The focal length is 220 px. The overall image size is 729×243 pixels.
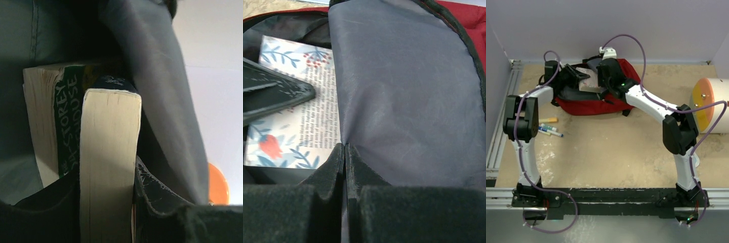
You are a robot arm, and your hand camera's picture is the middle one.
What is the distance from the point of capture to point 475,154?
225 mm

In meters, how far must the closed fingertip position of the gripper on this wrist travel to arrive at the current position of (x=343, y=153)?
0.028

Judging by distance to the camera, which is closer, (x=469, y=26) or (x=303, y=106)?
(x=303, y=106)

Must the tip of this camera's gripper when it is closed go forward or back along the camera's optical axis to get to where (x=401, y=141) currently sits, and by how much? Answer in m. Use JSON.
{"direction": "forward", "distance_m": 0.040}

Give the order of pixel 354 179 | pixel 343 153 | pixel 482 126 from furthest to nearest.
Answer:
pixel 482 126, pixel 343 153, pixel 354 179

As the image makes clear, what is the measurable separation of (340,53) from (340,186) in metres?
0.139

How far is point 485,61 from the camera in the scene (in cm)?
28.0

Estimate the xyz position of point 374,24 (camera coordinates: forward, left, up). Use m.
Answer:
(0.213, -0.010, 0.093)

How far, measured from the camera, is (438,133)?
209 mm

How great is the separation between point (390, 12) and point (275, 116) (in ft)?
0.503

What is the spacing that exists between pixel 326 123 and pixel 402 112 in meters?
0.074

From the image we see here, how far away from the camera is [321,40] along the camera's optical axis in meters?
0.333

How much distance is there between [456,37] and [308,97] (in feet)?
0.569

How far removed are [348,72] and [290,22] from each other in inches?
7.36

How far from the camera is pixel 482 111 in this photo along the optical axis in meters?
0.242

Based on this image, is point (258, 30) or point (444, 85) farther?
point (258, 30)

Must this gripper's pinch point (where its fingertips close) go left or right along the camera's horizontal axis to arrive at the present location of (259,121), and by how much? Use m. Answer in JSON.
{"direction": "left", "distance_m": 0.081}

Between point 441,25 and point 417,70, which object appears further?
point 441,25

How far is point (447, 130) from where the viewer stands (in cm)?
21.4

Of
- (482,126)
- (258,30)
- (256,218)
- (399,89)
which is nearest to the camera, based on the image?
(256,218)

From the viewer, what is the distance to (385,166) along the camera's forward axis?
179mm

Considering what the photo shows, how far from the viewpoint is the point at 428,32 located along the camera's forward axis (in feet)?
0.762

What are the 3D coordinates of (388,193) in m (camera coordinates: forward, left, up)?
(0.034, -0.004, -0.011)

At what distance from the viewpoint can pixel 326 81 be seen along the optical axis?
8.82 inches

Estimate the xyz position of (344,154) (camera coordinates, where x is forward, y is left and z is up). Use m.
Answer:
(0.120, 0.011, -0.018)

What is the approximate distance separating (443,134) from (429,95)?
0.127 feet

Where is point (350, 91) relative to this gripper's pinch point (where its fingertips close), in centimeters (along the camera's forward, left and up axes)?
(2.4, -0.2, 4.1)
